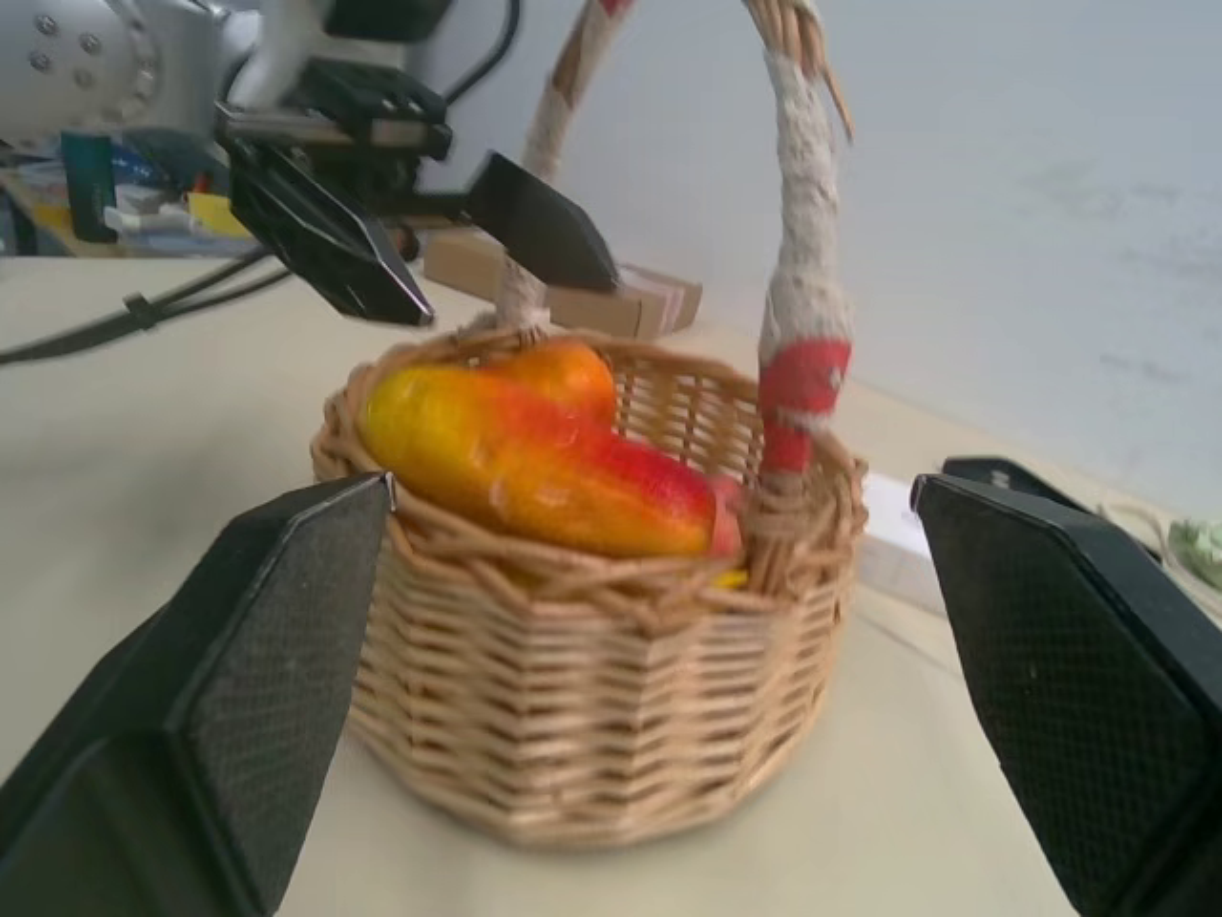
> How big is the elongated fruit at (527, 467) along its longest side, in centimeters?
10.9
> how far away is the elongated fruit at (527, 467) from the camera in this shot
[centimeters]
20.9
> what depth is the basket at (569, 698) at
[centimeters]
20.2
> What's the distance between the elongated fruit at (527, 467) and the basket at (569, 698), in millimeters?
63
